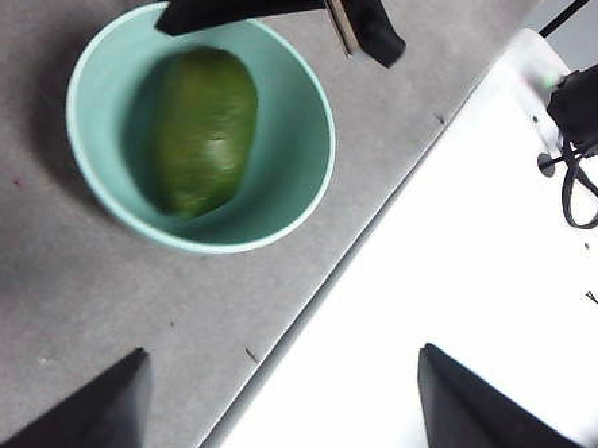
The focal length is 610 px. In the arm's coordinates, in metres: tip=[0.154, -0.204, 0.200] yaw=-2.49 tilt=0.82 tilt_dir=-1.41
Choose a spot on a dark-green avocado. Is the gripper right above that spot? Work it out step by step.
Dark-green avocado: pixel (197, 132)
Spot straight below the gripper: (109, 407)
Error right in the picture ≈ 0.020 m
Error up in the picture ≈ 0.118 m
Picture right, in the arm's axes = (cos(yaw), sin(yaw)) = (cos(-2.49), sin(-2.49)) = (-0.795, -0.606)
Picture up, in the arm's axes = (-sin(yaw), cos(yaw)) = (0.606, -0.795)
Move = error right * picture right + error up * picture up = 0.020 * (-0.795, -0.606) + 0.118 * (0.606, -0.795) = (0.056, -0.106) m
Target = tip + move = (0.154, -0.204) + (0.056, -0.106) = (0.210, -0.310) m
Length of the move = sqrt(0.056^2 + (-0.106)^2) = 0.120 m
Lined up (within 0.02 m)? 0.120 >= 0.02, so no
